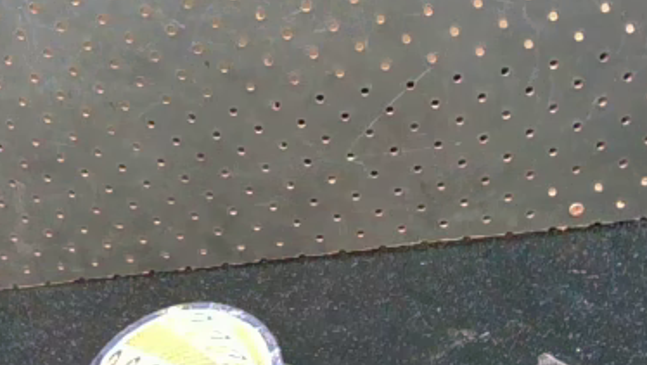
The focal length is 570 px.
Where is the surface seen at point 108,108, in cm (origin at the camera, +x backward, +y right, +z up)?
(-33.0, -13.0, 4.5)

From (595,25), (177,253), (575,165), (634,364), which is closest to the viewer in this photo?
(634,364)

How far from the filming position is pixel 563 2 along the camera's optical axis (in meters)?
0.306

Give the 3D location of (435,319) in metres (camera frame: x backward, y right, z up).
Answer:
(-0.308, 0.059, -0.073)

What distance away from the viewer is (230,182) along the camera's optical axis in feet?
1.143

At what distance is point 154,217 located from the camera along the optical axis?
1.176ft

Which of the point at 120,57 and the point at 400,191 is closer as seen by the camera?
the point at 120,57

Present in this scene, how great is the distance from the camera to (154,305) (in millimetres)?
347

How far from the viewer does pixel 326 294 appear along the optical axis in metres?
0.335

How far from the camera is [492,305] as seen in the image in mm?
312

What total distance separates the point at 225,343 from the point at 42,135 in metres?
0.179

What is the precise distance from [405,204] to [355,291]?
0.061m

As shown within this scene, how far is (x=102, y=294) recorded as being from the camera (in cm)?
36.3

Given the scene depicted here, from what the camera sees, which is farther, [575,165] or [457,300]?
[575,165]

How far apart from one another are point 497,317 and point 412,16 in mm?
165

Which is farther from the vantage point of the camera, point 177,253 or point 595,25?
point 177,253

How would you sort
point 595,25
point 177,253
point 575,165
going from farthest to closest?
point 177,253
point 575,165
point 595,25

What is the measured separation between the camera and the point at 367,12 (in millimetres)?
308

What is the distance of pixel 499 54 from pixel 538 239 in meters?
0.115

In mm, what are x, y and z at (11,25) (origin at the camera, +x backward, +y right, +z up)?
(-312, -181, 92)

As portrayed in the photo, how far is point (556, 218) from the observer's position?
35.3 centimetres

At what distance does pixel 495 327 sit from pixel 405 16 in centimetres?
16.9

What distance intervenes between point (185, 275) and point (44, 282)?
10.6cm
